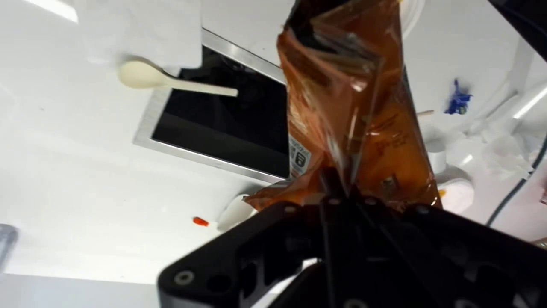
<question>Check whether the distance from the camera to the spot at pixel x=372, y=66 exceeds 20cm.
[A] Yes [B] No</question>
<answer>B</answer>
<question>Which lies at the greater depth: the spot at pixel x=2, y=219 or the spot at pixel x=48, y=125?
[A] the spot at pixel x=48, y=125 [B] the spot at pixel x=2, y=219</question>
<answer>B</answer>
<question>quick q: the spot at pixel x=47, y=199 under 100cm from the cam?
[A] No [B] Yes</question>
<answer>B</answer>
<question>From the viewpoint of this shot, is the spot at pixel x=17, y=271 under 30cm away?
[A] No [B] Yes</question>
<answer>A</answer>
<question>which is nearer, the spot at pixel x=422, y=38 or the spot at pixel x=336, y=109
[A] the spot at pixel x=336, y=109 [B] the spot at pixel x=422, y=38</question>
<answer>A</answer>
